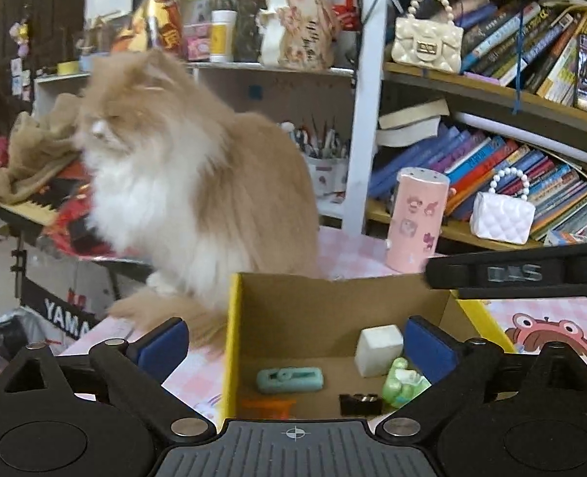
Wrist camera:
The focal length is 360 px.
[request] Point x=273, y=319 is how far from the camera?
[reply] Depth: 36.7 cm.
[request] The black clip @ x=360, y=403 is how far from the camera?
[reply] Depth: 32.8 cm.
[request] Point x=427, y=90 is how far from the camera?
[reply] Depth: 65.6 cm.
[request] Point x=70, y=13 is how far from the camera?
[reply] Depth: 112.1 cm.
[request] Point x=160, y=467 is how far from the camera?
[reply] Depth: 4.8 cm.
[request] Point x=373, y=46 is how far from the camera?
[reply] Depth: 55.5 cm.
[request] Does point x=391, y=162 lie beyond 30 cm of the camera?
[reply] yes
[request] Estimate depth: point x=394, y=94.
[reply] I'd estimate 68.1 cm.
